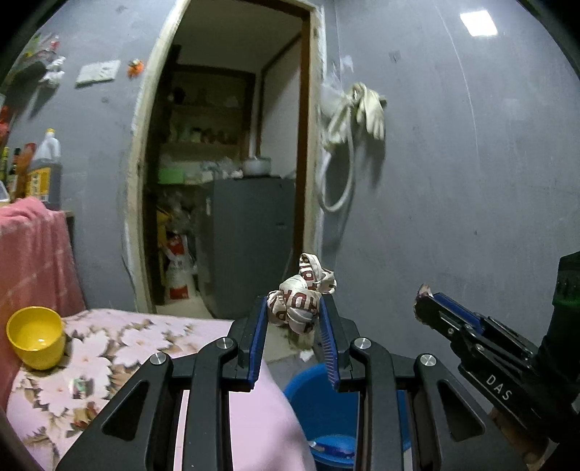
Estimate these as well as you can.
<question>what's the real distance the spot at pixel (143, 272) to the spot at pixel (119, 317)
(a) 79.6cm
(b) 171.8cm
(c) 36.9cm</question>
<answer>(c) 36.9cm</answer>
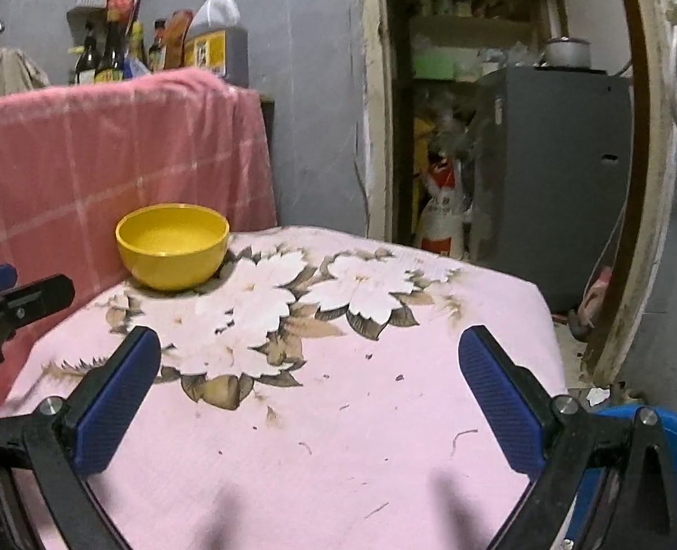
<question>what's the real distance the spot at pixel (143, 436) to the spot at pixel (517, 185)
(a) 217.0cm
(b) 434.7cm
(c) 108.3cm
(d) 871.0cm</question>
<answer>(c) 108.3cm</answer>
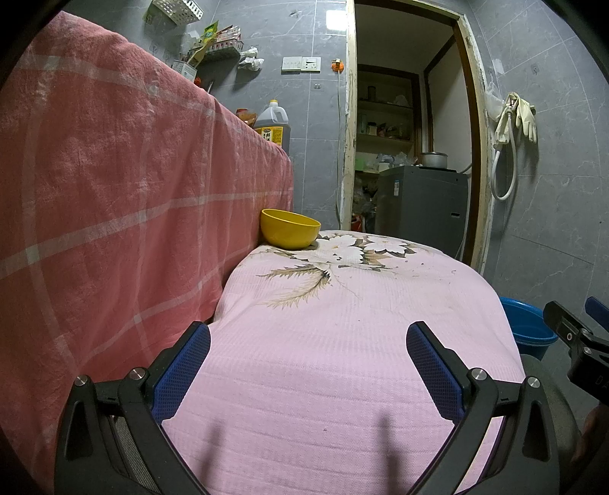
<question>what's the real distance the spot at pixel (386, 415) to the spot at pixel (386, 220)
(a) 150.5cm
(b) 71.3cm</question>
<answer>(a) 150.5cm</answer>
